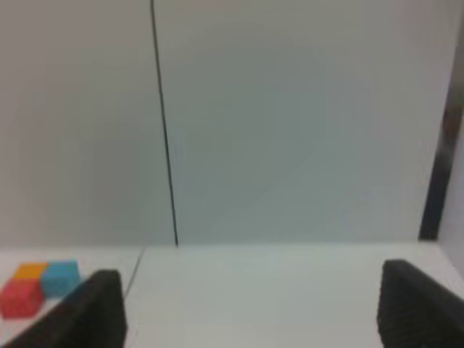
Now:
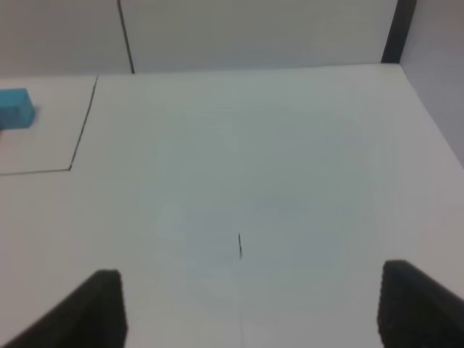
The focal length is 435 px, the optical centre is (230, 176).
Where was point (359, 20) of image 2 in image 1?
[391, 202]
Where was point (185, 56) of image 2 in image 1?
[227, 230]
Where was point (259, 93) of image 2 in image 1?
[297, 268]
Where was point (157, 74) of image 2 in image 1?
[199, 246]
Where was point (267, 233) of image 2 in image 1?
out of view
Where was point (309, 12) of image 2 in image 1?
[343, 194]
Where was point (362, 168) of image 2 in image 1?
out of view
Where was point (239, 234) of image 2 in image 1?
out of view
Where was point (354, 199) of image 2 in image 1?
out of view
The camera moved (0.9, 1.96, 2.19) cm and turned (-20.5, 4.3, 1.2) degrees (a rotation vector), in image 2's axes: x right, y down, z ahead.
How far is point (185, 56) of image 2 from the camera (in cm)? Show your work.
Same point in image 1: (227, 230)
Lens distortion: small
With the camera's turn undone = (227, 230) rotated by (20.5, -4.3, -1.2) degrees = (193, 72)
Parallax in y = 72 − 56 = 16 px
Pixels from centre = 72 − 176 = -104 px
Depth = (focal length × move down − pixels from centre × move ahead) / parallax = (435 × 1.96 − (-104) × 2.19) / 16 = (852.6 − (-227.76)) / 16 = 1080.36 / 16 = 67.5 cm
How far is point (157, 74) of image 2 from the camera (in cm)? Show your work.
Same point in image 1: (199, 246)
Lens distortion: small
With the camera's turn undone = (199, 246) rotated by (20.5, -4.3, -1.2) degrees = (165, 89)
Parallax in y = 89 − 74 = 15 px
Pixels from centre = 89 − 176 = -87 px
Depth = (focal length × move down − pixels from centre × move ahead) / parallax = (435 × 1.96 − (-87) × 2.19) / 15 = (852.6 − (-190.53)) / 15 = 1043.13 / 15 = 69.5 cm
